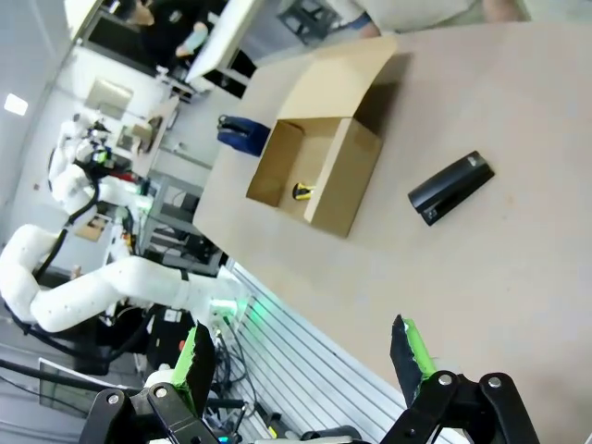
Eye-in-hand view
The spot at (348, 80) sits 22.1 inches from the camera.
Between the navy pouch seen at (239, 134) and the spot at (536, 248), the one lying at greater depth is the navy pouch seen at (239, 134).
The estimated distance from the spot at (536, 248) to the navy pouch seen at (239, 134) is 28.3 inches.
Of the spot at (249, 110) and the spot at (265, 56), the shallower in depth is the spot at (249, 110).
In this image, the depth of the spot at (423, 104) is roughly 20.2 inches.
